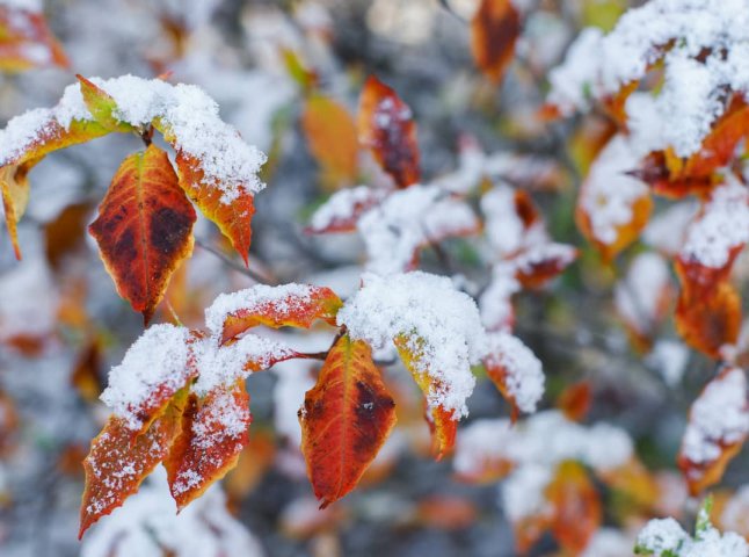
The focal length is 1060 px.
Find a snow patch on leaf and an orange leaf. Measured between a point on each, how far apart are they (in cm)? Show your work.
Snow patch on leaf: at (422, 328), depth ≈ 27.2 cm
Orange leaf: at (145, 229), depth ≈ 27.1 cm
Gap across the image ≈ 7.5 cm
Depth gap = 27.2 − 27.1 = 0.1 cm
Straight-line distance = √(gap across the image² + depth gap²) = √(7.5² + 0.1²) = 7.5 cm
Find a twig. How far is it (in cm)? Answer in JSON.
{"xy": [231, 262], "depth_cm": 31.6}
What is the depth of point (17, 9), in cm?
40.3
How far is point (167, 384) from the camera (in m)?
0.27
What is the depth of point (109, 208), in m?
0.27
